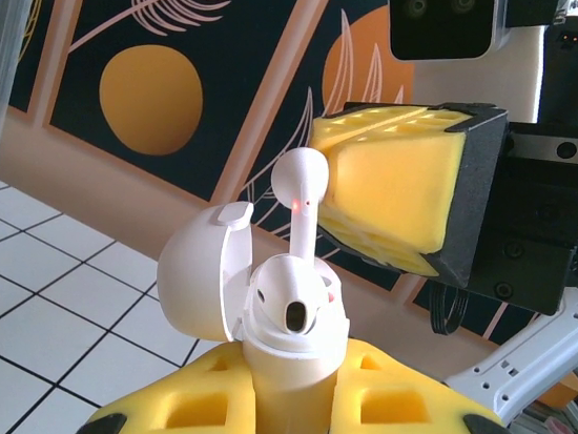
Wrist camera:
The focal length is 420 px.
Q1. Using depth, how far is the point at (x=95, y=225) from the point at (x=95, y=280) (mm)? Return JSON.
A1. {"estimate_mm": 205}

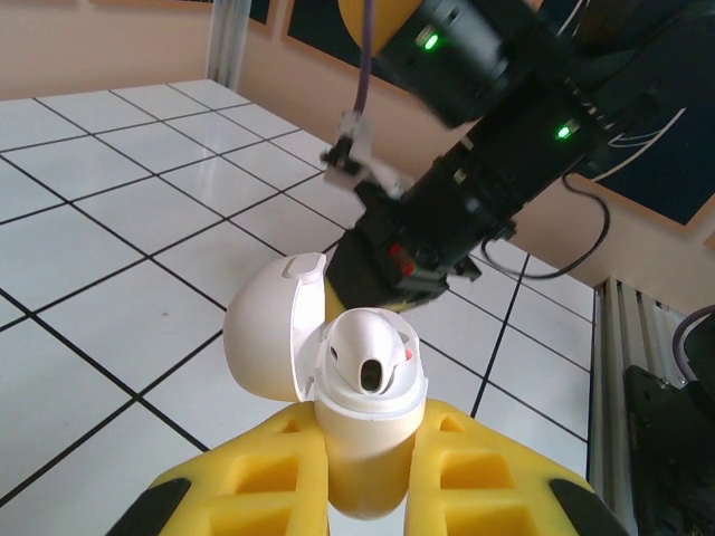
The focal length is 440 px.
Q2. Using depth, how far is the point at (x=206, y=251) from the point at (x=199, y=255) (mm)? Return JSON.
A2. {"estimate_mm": 9}

